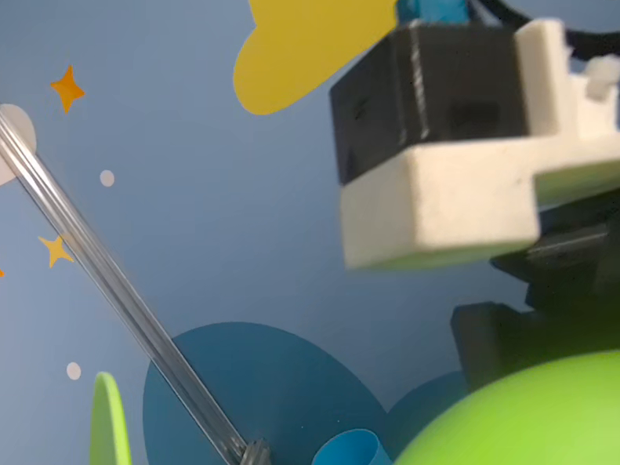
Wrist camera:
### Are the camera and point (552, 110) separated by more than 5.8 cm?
yes

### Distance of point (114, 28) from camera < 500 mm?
no

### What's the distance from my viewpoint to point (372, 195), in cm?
12.6

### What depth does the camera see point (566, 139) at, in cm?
11.4

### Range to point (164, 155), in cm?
73.2

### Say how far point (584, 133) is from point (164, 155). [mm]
668

